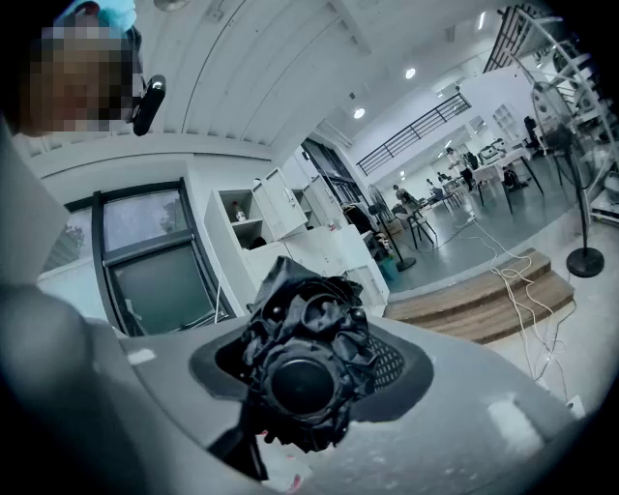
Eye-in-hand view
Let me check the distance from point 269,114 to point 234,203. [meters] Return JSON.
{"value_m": 1.26}
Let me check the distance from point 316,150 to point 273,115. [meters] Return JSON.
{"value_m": 3.19}
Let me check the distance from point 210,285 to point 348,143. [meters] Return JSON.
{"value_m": 6.96}
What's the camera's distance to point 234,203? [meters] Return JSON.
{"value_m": 0.99}
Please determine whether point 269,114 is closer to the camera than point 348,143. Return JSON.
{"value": true}
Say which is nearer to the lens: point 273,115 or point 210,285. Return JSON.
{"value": "point 210,285"}
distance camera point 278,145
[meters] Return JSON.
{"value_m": 1.79}
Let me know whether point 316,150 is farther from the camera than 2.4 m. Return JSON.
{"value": true}
